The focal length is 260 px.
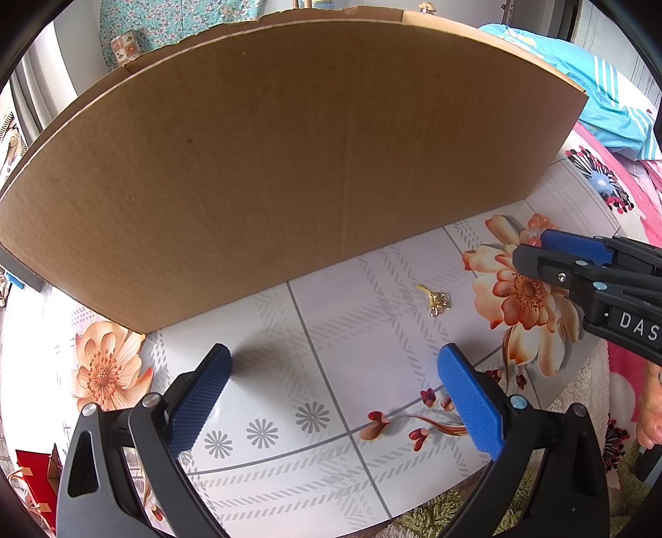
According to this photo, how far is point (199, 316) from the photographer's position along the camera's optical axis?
120 mm

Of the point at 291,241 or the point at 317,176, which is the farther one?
the point at 291,241

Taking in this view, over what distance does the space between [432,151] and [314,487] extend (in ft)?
0.474

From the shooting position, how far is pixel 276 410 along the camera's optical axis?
101 mm

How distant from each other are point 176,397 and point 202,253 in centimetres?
5.0

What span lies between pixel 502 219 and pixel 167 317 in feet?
0.708

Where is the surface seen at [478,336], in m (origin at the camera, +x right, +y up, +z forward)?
(0.075, -0.029, 0.113)

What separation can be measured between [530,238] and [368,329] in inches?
5.43

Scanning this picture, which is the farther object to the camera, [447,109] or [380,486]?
[380,486]

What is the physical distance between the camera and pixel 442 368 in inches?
3.90

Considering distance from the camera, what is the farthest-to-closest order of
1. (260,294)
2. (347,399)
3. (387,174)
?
(260,294) → (347,399) → (387,174)

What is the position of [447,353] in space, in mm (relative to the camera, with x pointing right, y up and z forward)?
(49, -31, 96)

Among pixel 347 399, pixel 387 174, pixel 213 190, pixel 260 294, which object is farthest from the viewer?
pixel 260 294

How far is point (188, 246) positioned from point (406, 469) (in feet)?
0.414

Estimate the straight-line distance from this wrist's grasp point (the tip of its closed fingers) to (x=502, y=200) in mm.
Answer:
148

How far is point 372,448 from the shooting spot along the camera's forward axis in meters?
0.092

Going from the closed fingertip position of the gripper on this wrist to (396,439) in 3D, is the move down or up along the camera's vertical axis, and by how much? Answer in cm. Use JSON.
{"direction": "down", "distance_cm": 3.6}

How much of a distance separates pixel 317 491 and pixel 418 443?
0.050 m

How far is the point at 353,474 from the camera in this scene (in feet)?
0.285

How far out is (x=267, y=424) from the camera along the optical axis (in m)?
0.098

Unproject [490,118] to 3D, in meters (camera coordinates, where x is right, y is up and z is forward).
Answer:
(0.060, 0.060, 0.068)

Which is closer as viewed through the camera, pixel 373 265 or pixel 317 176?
pixel 317 176

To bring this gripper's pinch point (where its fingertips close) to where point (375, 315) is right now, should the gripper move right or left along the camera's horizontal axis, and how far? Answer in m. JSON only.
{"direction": "right", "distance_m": 0.021}

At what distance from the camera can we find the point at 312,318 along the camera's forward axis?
0.120 m

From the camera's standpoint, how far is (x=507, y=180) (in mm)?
117

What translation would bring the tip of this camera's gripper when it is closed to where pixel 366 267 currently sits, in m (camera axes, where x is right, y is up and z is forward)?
(0.018, 0.041, 0.001)

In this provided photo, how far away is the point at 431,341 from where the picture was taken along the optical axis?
0.113 meters
